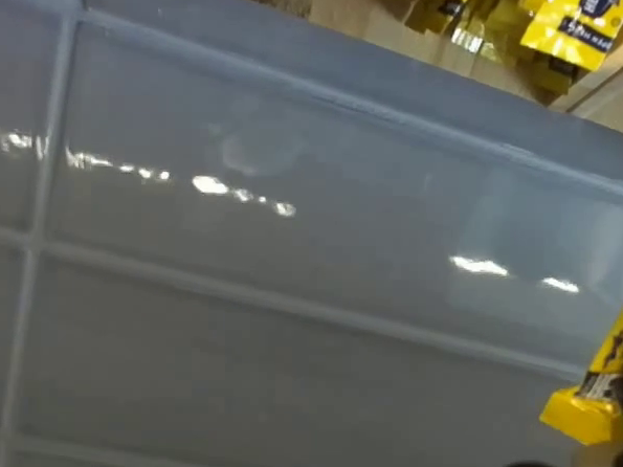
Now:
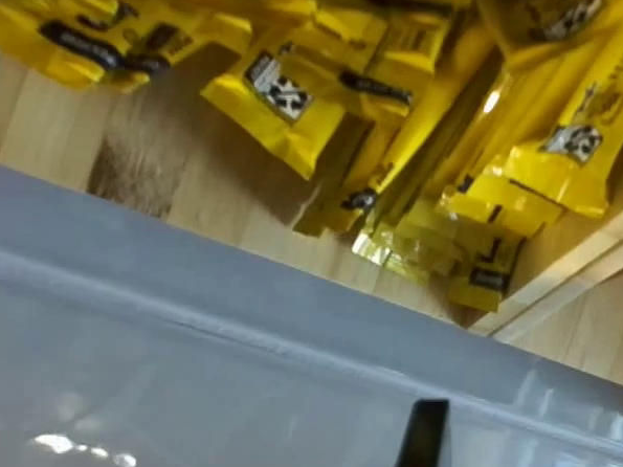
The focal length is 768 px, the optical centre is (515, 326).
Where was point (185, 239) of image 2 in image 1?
[322, 28]
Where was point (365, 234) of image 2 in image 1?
[461, 27]
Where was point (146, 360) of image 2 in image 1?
[300, 130]
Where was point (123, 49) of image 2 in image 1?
out of view
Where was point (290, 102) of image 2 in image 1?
out of view
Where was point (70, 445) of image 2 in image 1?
[253, 195]
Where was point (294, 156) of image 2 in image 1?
out of view
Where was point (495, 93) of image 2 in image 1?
out of view
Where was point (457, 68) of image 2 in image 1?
out of view
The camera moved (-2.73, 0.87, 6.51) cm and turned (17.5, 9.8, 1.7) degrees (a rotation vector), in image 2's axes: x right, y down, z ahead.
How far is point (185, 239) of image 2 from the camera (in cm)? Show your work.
Same point in image 1: (322, 28)
Lens distortion: small
With the camera's turn undone = (322, 28) rotated by (-17.5, -9.8, -1.7) degrees = (187, 275)
Parallax in y = 275 - 239 = 36 px
Pixels from centre = 275 - 326 = -51 px
Depth = (focal length · move down - pixels from centre · move ahead) / parallax = (768 · 0.87 - (-51) · 6.51) / 36 = (668.16 - (-332.01)) / 36 = 1000.17 / 36 = 27.8 cm
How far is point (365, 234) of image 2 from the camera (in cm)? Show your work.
Same point in image 1: (461, 27)
Lens distortion: small
With the camera's turn undone = (461, 27) rotated by (-17.5, -9.8, -1.7) degrees = (328, 275)
Parallax in y = 275 - 234 = 41 px
Pixels from centre = 275 - 326 = -51 px
Depth = (focal length · move down - pixels from centre · move ahead) / parallax = (768 · 0.87 - (-51) · 6.51) / 41 = (668.16 - (-332.01)) / 41 = 1000.17 / 41 = 24.4 cm
